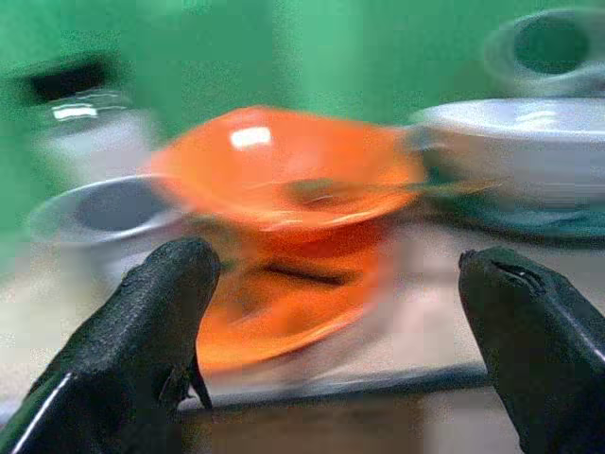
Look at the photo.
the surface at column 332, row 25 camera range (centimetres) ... 39.9
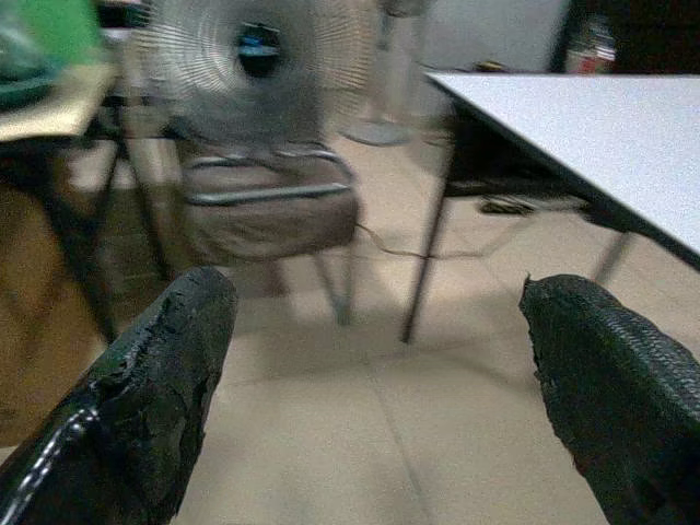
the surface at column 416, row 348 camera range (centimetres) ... 104.2
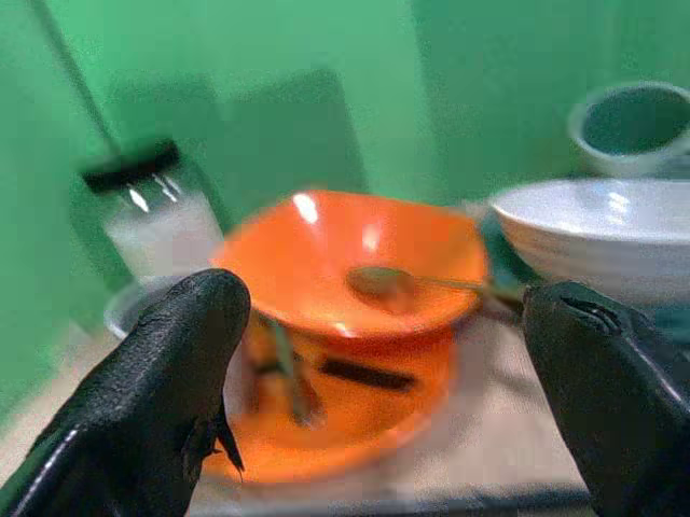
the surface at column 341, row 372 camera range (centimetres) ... 30.0
